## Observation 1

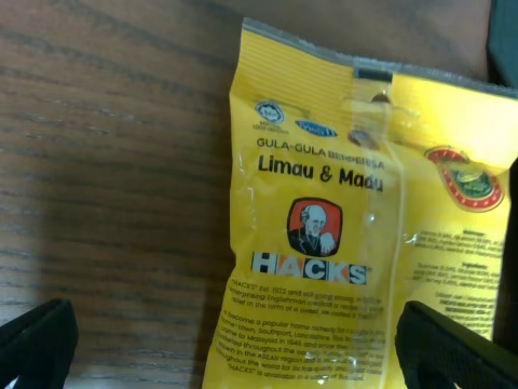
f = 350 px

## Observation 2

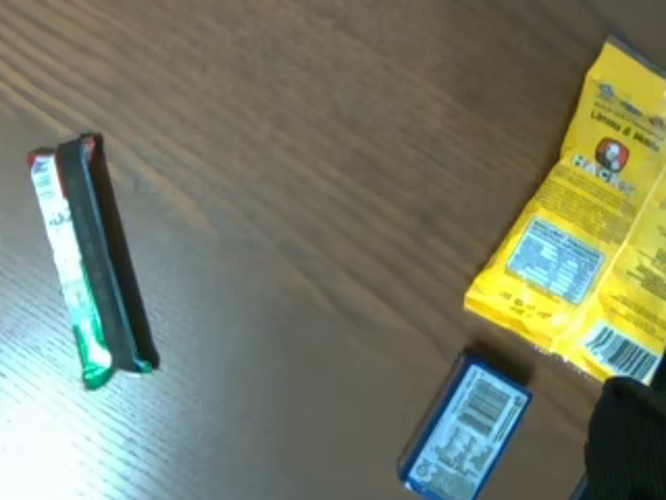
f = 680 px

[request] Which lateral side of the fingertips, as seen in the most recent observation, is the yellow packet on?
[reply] Right.
